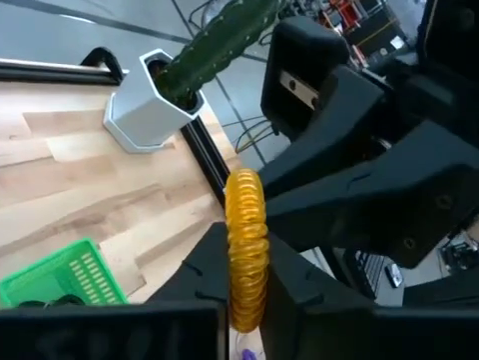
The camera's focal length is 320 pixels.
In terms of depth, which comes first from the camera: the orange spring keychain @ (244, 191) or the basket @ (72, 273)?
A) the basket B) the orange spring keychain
B)
